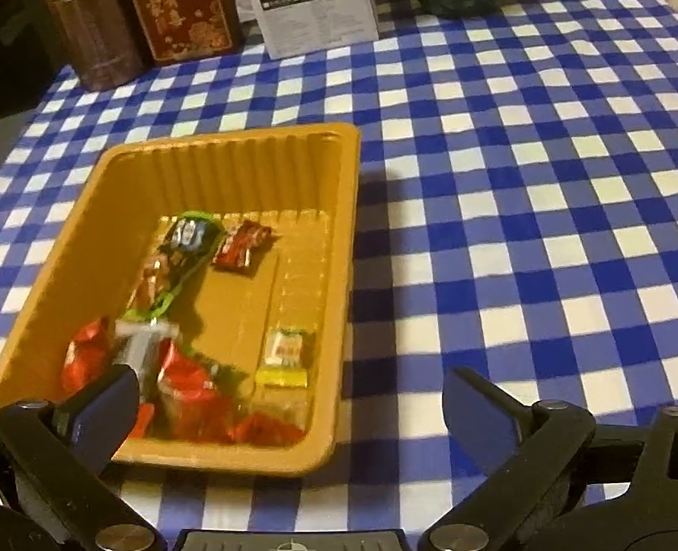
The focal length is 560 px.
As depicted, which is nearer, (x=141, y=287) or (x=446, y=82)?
(x=141, y=287)

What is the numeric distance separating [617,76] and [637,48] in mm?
73

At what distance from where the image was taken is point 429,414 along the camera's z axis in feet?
1.047

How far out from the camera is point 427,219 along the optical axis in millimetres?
425

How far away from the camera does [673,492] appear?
0.063 m

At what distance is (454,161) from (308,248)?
0.144 meters

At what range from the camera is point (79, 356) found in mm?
334

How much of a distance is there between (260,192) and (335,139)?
0.257ft

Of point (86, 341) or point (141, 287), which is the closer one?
point (86, 341)

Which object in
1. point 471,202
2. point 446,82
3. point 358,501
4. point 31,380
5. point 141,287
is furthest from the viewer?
point 446,82

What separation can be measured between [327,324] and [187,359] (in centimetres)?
9.4

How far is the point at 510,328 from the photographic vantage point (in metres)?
0.347

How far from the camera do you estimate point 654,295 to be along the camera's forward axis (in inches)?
13.33

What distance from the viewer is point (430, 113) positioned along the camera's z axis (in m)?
0.513

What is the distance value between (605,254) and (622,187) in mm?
75

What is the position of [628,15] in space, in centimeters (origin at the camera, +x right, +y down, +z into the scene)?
(36.5, -31.0, 58.4)

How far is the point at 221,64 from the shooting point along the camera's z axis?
65.9cm

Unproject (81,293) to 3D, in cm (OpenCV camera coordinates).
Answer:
(-18.4, 1.5, 38.0)

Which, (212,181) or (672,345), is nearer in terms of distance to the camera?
(672,345)

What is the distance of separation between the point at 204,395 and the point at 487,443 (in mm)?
228

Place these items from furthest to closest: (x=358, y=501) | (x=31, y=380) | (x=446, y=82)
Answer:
1. (x=446, y=82)
2. (x=31, y=380)
3. (x=358, y=501)

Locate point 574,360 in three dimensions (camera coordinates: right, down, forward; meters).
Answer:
(0.143, 0.052, 0.323)

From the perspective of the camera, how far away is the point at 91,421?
9.7 centimetres
